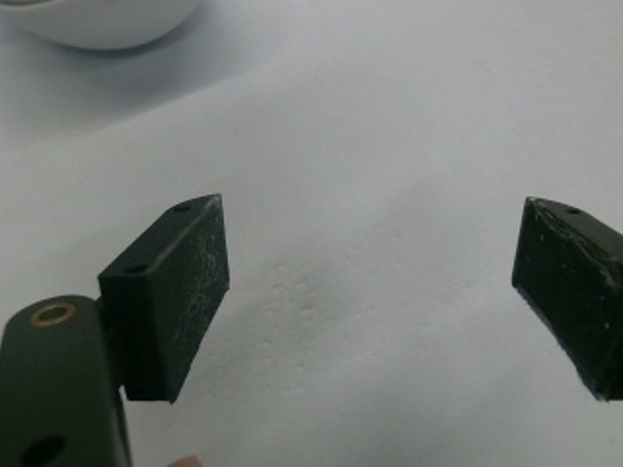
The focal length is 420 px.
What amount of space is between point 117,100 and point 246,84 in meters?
0.049

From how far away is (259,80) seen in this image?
175mm

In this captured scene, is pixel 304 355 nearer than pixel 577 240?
No

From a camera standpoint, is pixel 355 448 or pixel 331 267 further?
pixel 331 267

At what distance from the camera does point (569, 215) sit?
88 millimetres

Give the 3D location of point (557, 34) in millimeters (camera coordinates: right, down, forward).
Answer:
(121, -99, 198)

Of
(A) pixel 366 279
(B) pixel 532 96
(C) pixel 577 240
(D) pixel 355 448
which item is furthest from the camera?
(B) pixel 532 96

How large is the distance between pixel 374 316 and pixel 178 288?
75 millimetres

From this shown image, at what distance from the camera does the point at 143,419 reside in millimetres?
124

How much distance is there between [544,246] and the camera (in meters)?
0.089

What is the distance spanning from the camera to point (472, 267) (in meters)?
0.148

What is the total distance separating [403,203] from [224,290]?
0.080m

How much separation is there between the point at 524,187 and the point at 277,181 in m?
0.098

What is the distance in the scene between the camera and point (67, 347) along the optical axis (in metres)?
0.065

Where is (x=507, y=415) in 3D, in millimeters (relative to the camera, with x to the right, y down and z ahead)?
(62, 58, 128)

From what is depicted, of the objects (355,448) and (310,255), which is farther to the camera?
(310,255)

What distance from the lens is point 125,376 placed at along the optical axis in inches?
3.01

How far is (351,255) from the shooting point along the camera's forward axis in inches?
5.79

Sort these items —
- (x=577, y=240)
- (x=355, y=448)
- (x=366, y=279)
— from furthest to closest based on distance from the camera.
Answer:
(x=366, y=279)
(x=355, y=448)
(x=577, y=240)

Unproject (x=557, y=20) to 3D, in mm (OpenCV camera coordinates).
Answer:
(124, -108, 202)

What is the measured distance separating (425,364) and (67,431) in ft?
0.349

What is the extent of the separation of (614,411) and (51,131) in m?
0.219

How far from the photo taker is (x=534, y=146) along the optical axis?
17.0 centimetres
